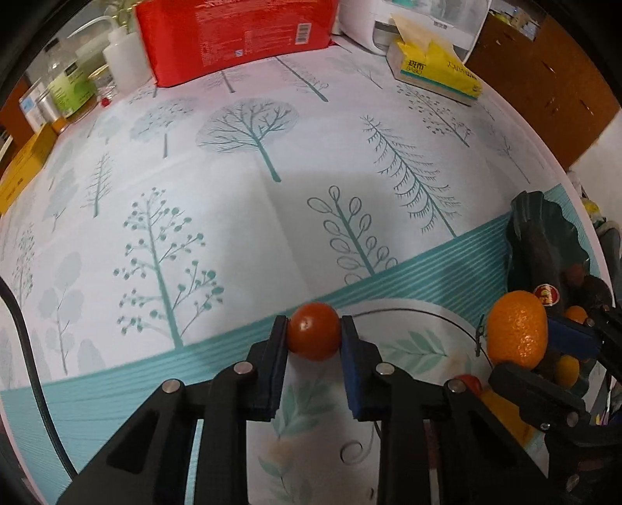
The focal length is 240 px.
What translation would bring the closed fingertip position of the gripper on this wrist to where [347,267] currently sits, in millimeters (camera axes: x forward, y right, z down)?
(16, 24, -32)

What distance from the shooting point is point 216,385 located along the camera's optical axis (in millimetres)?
66

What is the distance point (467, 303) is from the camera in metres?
0.144

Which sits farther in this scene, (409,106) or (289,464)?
(409,106)

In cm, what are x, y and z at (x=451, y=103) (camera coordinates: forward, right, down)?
(24.4, 20.8, -23.4)

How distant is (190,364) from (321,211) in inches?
5.10

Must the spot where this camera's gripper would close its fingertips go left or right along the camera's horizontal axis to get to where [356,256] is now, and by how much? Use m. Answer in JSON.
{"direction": "right", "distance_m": 0.030}

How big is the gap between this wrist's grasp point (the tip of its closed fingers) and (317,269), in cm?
3.5

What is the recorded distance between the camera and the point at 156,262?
5.45 inches

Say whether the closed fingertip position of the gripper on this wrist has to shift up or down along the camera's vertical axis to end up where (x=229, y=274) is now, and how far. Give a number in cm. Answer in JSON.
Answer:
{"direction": "up", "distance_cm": 2.8}

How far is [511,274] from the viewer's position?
0.415 feet

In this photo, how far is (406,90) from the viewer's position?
23.8 centimetres

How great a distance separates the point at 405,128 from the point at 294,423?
0.267 metres

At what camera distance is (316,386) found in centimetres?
12.1

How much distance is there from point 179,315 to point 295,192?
113 mm

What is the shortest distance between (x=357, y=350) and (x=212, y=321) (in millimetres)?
87

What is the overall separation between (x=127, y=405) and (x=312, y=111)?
0.289 metres

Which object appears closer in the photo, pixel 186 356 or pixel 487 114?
pixel 186 356

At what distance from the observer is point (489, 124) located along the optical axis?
0.242m

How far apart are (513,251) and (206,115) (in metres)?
0.298

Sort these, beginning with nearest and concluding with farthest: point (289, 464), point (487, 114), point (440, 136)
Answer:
point (289, 464) → point (440, 136) → point (487, 114)

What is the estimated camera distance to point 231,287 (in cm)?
13.7

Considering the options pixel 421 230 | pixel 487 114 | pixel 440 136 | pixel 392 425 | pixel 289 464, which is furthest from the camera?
pixel 487 114

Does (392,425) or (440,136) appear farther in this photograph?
(440,136)

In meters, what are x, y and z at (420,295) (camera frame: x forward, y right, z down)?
(0.144, 0.072, 0.021)

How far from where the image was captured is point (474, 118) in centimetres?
23.9

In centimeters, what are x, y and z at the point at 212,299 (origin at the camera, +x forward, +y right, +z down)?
(13.4, -5.8, 2.1)
